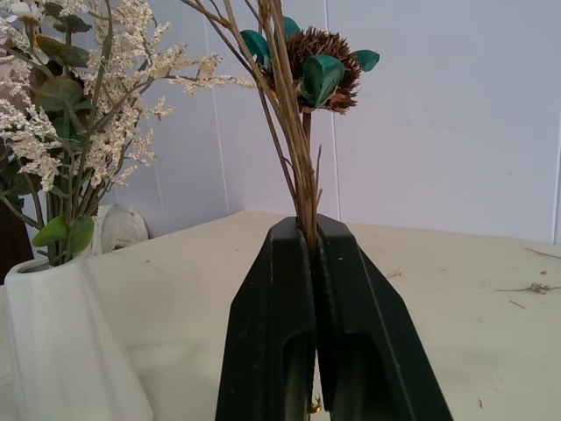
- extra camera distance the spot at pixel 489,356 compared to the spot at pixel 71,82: 12 centimeters
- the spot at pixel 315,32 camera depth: 10 centimeters
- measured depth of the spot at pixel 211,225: 80 centimeters
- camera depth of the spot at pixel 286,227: 8 centimeters
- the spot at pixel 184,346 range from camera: 35 centimeters
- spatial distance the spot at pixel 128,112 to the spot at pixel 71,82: 3 centimeters
